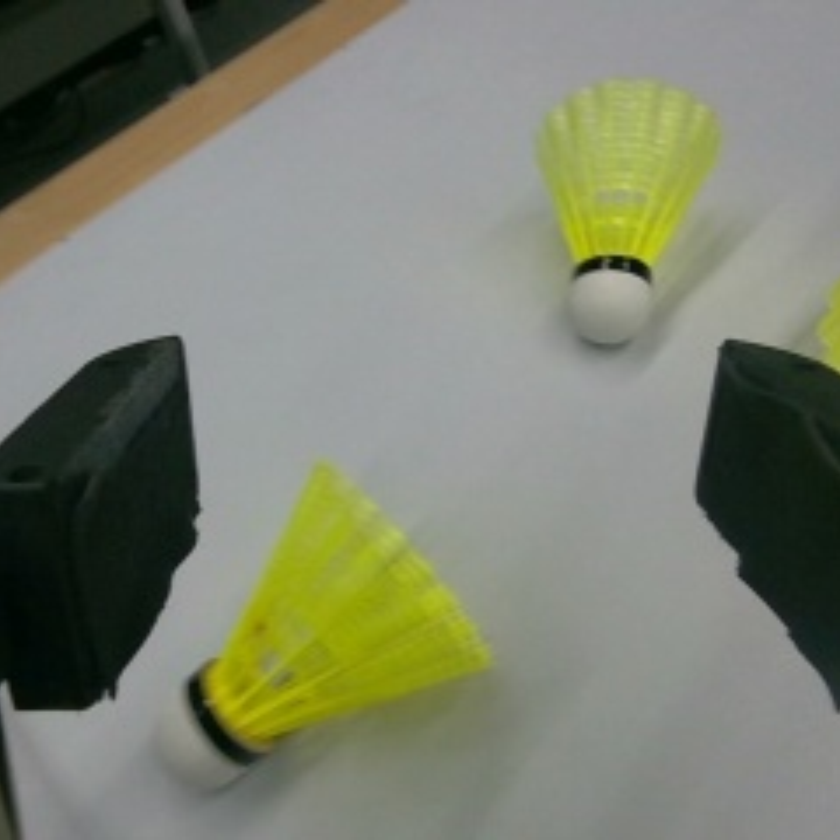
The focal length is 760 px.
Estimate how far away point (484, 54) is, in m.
0.406
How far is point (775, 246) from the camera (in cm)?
27.6
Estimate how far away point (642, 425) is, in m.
0.239
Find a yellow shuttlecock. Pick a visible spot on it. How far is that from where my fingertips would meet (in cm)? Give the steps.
Where the fingertips would meet: pixel (466, 433), depth: about 11.2 cm
Yellow shuttlecock: pixel (628, 134), depth: about 24.8 cm
Ahead = object depth - fingertip depth = 24.8 - 11.2 = 13.6 cm
Right of the fingertips: about 6.5 cm
Down from the fingertips: about -9.6 cm
Total distance = sqrt(ahead^2 + right^2 + down^2) = sqrt(13.6^2 + 6.5^2 + (-9.6)^2) = 17.9 cm
